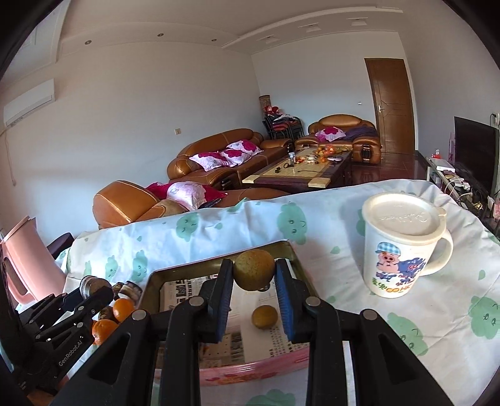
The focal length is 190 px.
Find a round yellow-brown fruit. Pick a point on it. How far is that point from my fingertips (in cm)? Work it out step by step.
Where the fingertips would meet: pixel (253, 268), depth: about 12.9 cm
Round yellow-brown fruit: pixel (254, 265), depth: about 11.2 cm
Forward = object depth - fingertip depth = 11.2 - 12.9 = -1.7 cm
Right of the fingertips: about 0.0 cm
Down from the fingertips: about -0.6 cm
Distance = sqrt(forward^2 + right^2 + down^2) = sqrt((-1.7)^2 + 0.0^2 + (-0.6)^2) = 1.8 cm
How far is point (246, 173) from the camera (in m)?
2.426
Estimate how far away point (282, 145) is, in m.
3.291
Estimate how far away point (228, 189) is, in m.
2.247
